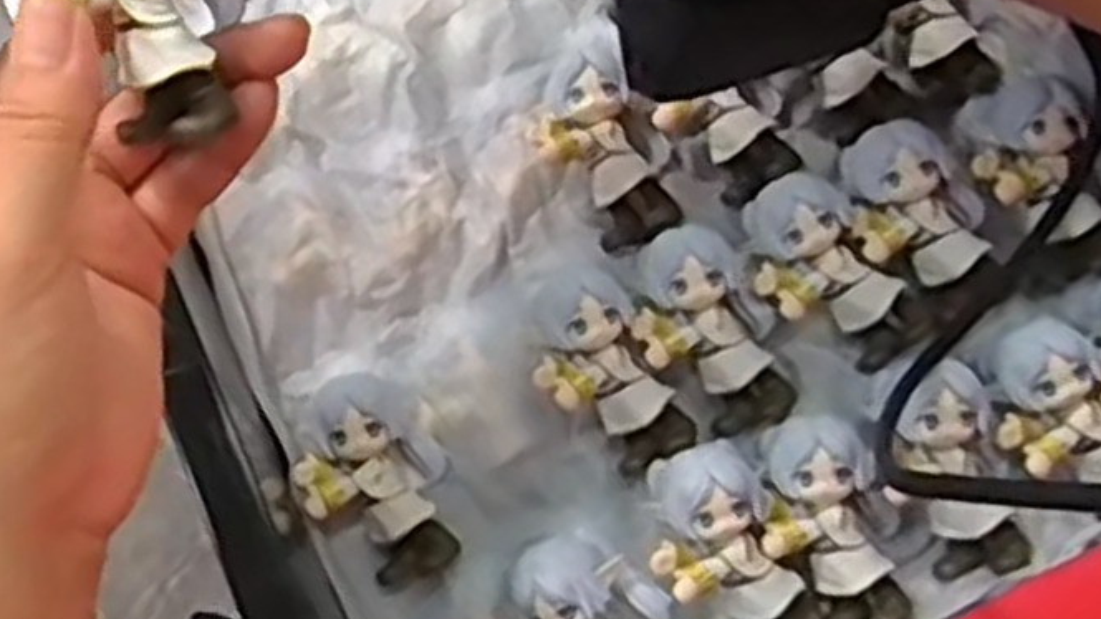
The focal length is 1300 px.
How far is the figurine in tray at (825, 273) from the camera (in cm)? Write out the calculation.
Endpoints: (754, 196), (898, 339)
Actual size ≈ 5.9 cm
Size in the image = √((898 − 754)² + (339 − 196)²) = 203 px
Distance from the camera = focal length × actual size ÷ size in the image = 1300 × 5.9 ÷ 203 = 37.8 cm
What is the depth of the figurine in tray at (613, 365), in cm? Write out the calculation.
Endpoints: (548, 276), (648, 467)
Actual size ≈ 6.3 cm
Size in the image = √((648 − 548)² + (467 − 276)²) = 216 px
Distance from the camera = focal length × actual size ÷ size in the image = 1300 × 6.3 ÷ 216 = 37.9 cm
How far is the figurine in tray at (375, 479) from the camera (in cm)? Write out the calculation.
Endpoints: (380, 377), (380, 587)
Actual size ≈ 6.1 cm
Size in the image = 587 − 377 = 210 px
Distance from the camera = focal length × actual size ÷ size in the image = 1300 × 6.1 ÷ 210 = 37.8 cm
